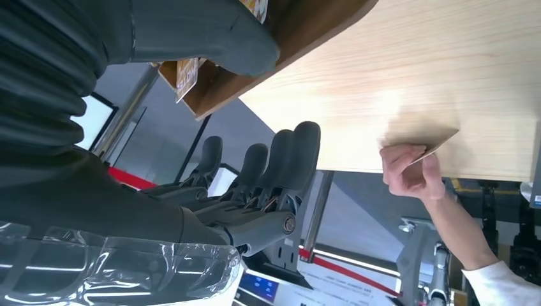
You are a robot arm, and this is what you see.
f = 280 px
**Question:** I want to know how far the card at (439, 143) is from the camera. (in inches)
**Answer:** The camera is 15.6 in from the card at (439, 143).

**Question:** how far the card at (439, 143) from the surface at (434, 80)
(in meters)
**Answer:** They're about 0.132 m apart.

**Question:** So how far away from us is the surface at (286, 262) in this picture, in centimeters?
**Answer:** Maybe 133.4 cm.

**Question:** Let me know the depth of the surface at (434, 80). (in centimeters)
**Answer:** The depth is 30.2 cm.

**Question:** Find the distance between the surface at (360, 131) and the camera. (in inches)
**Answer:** Roughly 17.5 in.

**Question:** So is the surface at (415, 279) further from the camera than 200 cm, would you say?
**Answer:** Yes

